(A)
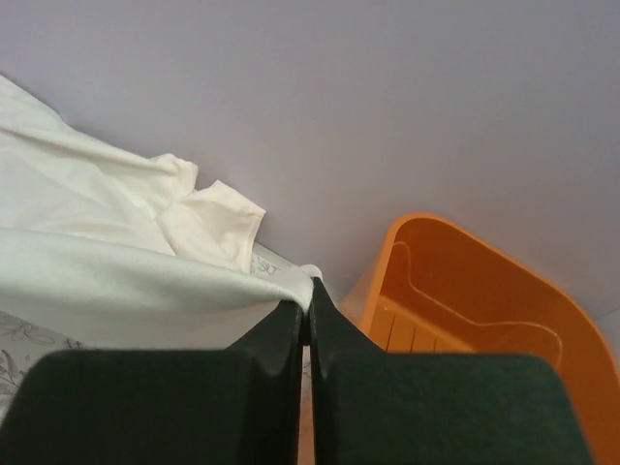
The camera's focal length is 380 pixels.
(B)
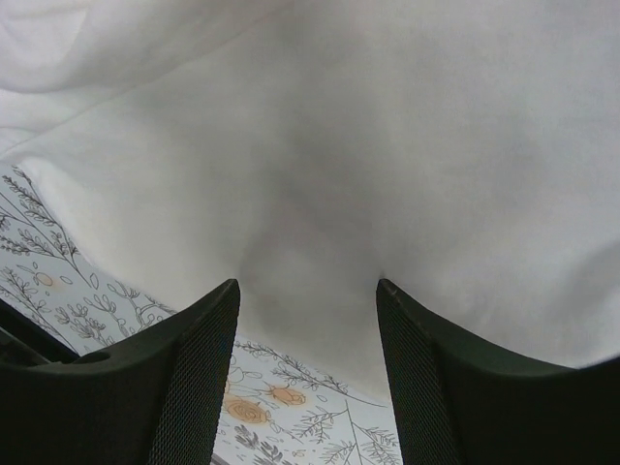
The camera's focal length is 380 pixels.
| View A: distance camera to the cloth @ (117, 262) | 14 cm. |
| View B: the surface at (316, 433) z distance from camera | 24 cm. |
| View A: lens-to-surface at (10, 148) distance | 44 cm. |
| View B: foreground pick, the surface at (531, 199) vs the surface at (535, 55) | The surface at (535, 55). |
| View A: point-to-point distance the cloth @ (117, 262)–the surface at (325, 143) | 31 cm. |
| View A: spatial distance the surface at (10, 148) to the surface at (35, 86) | 10 cm. |
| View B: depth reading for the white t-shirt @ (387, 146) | 12 cm. |
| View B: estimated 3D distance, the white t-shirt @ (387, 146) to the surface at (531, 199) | 5 cm. |
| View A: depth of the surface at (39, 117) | 48 cm. |
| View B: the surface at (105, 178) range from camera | 15 cm. |
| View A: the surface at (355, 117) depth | 38 cm. |
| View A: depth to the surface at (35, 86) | 49 cm. |
